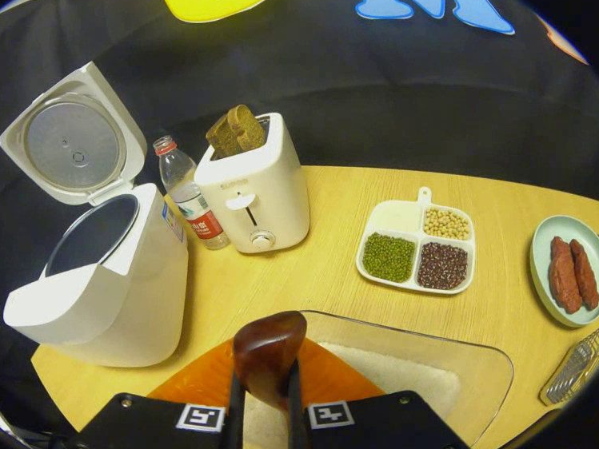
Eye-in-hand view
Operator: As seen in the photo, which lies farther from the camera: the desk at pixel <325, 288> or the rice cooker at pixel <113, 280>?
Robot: The desk.
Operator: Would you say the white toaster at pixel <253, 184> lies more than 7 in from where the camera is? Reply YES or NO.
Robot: YES.
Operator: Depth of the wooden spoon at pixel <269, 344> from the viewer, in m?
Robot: 0.090 m.
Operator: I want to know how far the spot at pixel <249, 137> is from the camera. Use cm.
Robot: 33.2 cm.
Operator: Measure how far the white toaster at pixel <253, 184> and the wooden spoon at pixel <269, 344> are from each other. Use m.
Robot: 0.243 m.
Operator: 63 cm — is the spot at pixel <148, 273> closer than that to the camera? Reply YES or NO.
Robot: YES.
